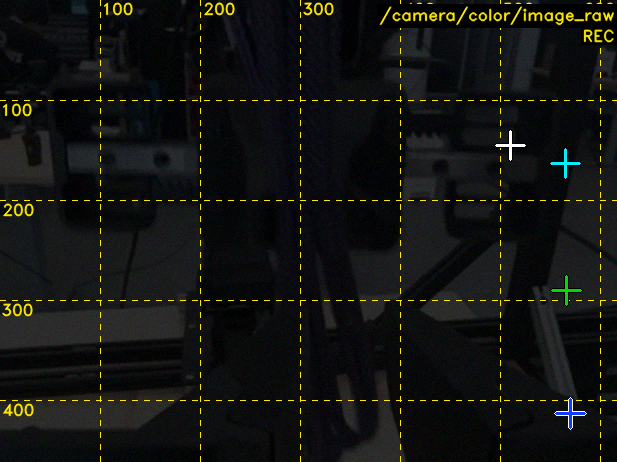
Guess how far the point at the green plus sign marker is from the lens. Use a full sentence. From the viewpoint of this photo, the point at the green plus sign marker is 105.9in away.
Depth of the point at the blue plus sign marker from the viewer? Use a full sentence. Judging by eye, the point at the blue plus sign marker is 2.5in from the camera.
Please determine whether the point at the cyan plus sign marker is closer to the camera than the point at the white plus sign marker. No
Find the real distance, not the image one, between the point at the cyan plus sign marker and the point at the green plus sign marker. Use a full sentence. The real-world distance between the point at the cyan plus sign marker and the point at the green plus sign marker is approximately 93.1in.
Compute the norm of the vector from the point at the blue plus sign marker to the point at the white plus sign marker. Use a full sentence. The distance of the point at the blue plus sign marker from the point at the white plus sign marker is about 6.2in.
